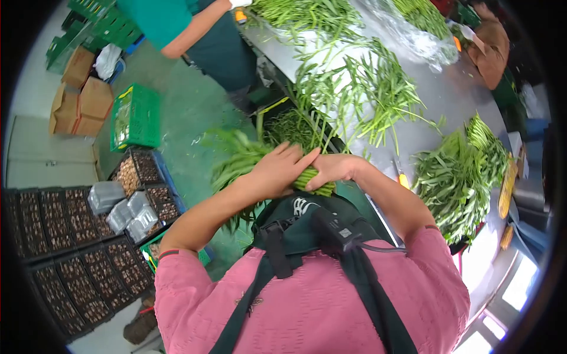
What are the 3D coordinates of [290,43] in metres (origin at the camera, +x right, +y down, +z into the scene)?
(0.037, -0.474, 0.555)

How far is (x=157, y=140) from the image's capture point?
156.5 cm

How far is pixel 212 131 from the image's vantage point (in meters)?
1.489

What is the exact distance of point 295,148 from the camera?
0.461m

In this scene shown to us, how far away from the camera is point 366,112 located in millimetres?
540

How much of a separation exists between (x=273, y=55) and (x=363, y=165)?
23.69 inches

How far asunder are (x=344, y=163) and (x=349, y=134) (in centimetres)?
21.4

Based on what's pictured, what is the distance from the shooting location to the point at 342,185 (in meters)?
1.308

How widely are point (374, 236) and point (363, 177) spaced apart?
13.2cm

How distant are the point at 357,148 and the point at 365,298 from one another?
0.471 metres

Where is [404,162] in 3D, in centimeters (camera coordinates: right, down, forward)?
(41.8, -2.9, 50.6)

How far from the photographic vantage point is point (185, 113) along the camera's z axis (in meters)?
1.537

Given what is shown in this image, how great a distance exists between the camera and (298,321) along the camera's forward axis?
0.140 metres

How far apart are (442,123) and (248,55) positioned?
3.073ft

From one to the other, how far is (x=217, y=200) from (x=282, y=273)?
0.624 feet

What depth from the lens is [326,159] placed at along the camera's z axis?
0.389m

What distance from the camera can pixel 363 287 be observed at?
15.9cm

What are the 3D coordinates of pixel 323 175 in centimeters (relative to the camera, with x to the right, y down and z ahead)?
(9.5, 1.1, 38.8)
